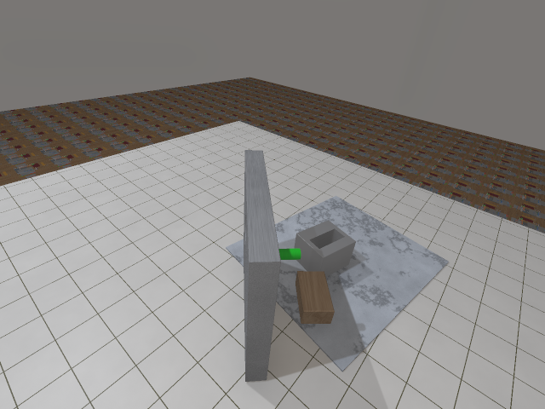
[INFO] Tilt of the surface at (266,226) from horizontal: 0 deg
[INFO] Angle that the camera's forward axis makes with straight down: 56 deg
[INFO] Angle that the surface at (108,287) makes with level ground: 0 deg
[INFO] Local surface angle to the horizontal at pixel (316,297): 0 deg
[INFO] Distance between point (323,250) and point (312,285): 57 mm
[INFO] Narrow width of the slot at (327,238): 24 mm
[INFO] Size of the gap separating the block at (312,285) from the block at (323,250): 4 mm
